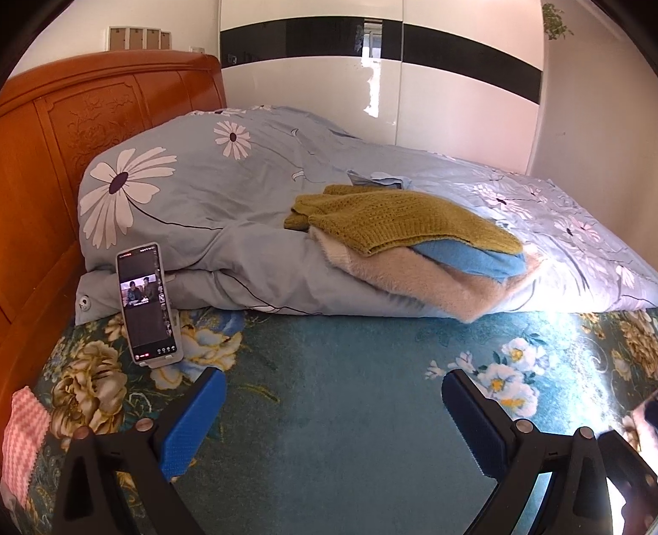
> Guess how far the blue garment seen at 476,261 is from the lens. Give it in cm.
about 33.1 cm
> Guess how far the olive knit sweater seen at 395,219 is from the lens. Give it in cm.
about 38.1 cm
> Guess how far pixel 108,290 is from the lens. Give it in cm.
about 34.3 cm
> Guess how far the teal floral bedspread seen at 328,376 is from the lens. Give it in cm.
about 31.2 cm
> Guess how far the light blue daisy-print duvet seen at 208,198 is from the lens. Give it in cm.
about 43.0 cm
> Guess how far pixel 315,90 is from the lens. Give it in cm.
about 112.3 cm
